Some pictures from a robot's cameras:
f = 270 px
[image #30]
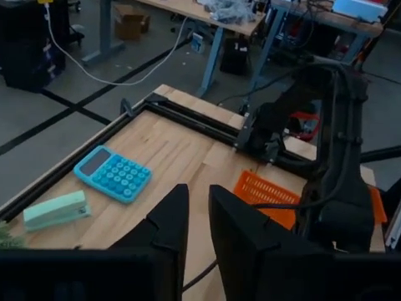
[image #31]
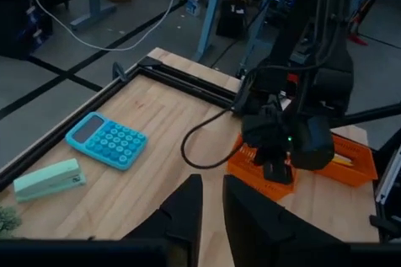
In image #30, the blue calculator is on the left.
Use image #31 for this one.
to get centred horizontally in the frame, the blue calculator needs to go right.
